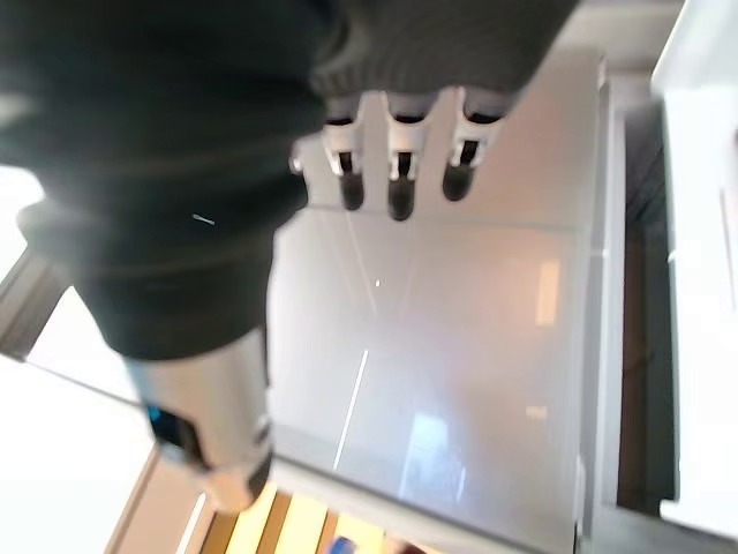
As far as I can tell, pixel <218, 305> is seven centimetres from the camera.
The distance between the lens and pixel <265, 202> is six centimetres.
Measured point to point, pixel <218, 305> and pixel <446, 49> are six centimetres apart.
Pixel <517, 21> sits six centimetres from the camera.
Measured from the camera, pixel <183, 406> is eight centimetres away.
The camera sees pixel <446, 49> at a depth of seven centimetres.
The direct distance between pixel <183, 406> and pixel <196, 77> works out to six centimetres.
